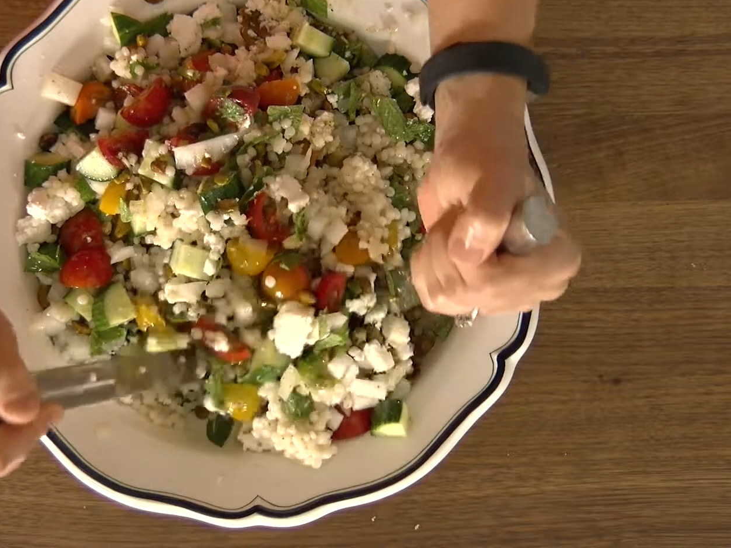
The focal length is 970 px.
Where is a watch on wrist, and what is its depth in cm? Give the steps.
Location: (484, 64)
Opposite edges: (420, 71), (545, 64)
Apparent size = sqrt((545 - 420)^2 + (71 - 64)^2) = 125 px
Actual size ≈ 6.3 cm
Depth = focal length * actual size / apparent size = 970 * 6.3 / 125 = 48.9 cm
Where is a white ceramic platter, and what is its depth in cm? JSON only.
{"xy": [3, 193], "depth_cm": 62.5}
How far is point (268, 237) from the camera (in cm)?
63.1
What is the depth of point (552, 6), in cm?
67.9
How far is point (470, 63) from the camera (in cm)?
48.8
